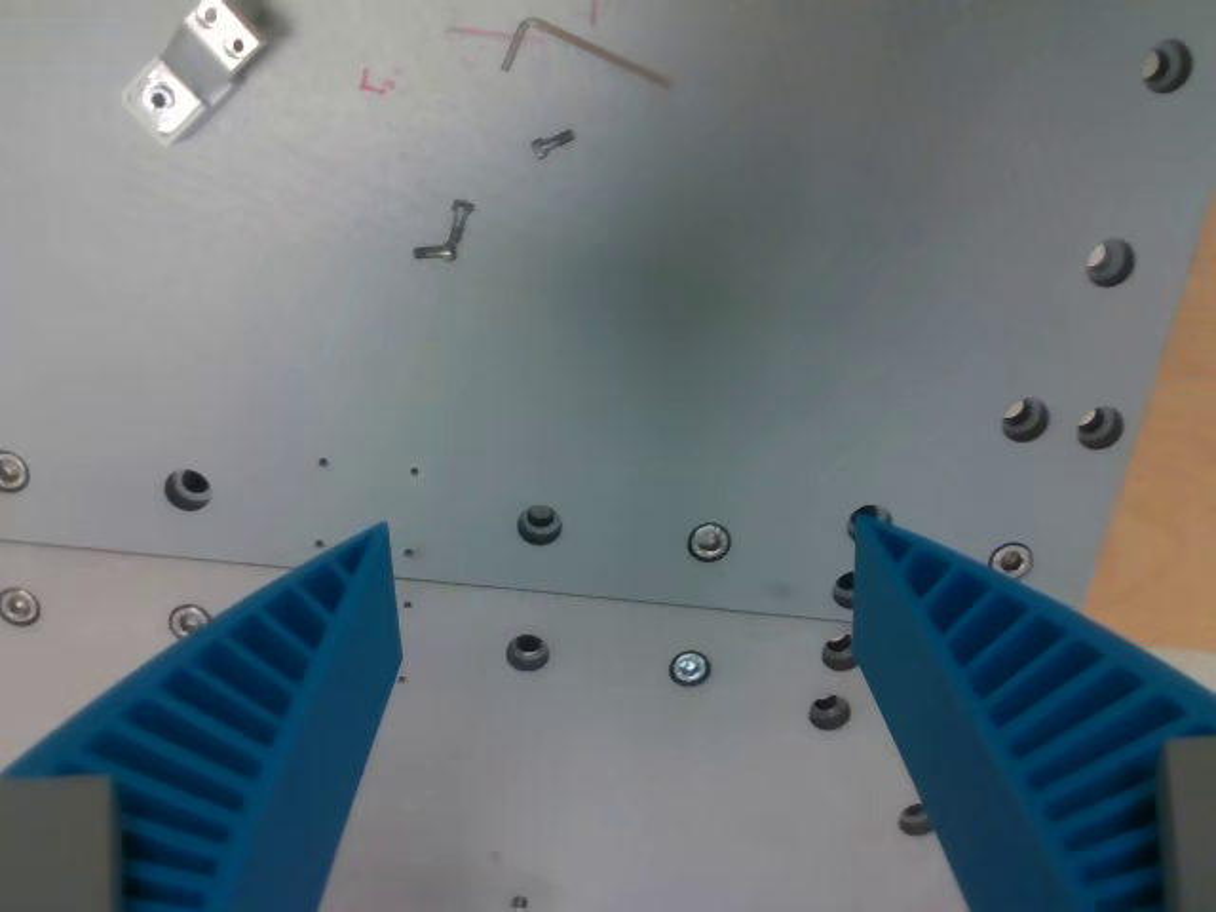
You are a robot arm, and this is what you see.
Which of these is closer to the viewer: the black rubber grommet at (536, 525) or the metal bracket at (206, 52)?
The metal bracket is closer.
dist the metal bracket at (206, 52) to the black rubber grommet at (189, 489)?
Somewhere around 16.9 centimetres.
